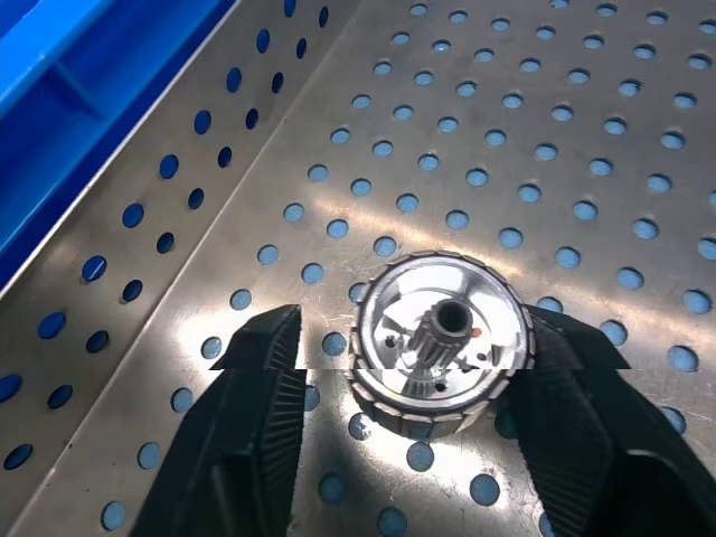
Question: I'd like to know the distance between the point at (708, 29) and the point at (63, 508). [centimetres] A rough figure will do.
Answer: 25 centimetres

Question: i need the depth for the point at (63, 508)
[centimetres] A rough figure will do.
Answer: 11 centimetres

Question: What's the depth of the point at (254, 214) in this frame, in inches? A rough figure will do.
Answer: 6 inches

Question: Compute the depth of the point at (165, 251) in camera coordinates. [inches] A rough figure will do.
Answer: 5 inches

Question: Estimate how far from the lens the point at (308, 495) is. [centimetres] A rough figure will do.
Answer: 11 centimetres

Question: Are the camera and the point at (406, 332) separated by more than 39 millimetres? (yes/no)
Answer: Yes

